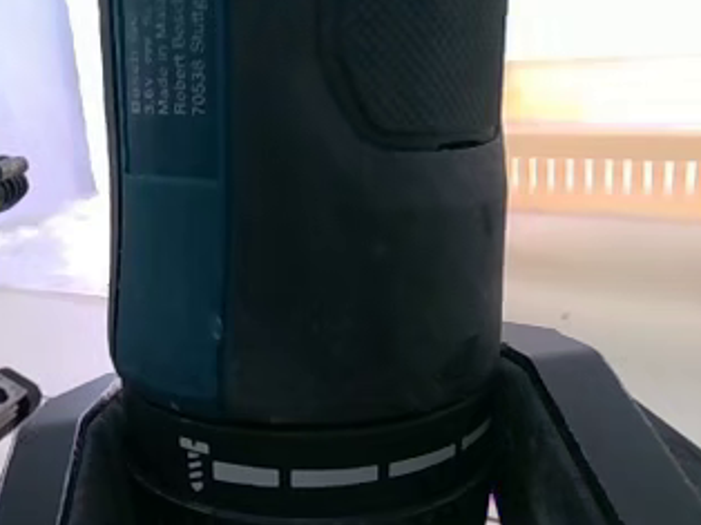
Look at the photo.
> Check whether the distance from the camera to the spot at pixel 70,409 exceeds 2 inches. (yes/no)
yes
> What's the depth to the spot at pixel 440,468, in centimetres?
roughly 7.9 centimetres
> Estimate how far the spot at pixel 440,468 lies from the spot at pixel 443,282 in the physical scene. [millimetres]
roughly 17 millimetres
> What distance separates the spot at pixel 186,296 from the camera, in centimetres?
roughly 7.2 centimetres
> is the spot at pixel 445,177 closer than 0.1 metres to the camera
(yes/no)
yes
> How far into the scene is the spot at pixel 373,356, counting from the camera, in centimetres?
roughly 7.2 centimetres
